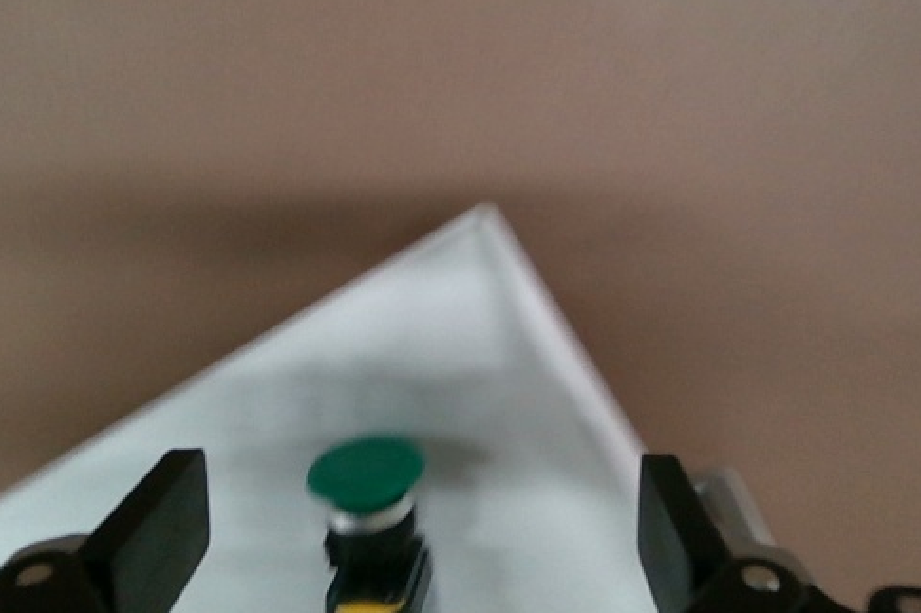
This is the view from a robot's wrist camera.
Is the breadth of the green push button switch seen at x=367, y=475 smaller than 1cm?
No

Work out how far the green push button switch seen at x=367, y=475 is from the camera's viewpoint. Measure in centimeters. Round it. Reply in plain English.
Looks like 24cm.

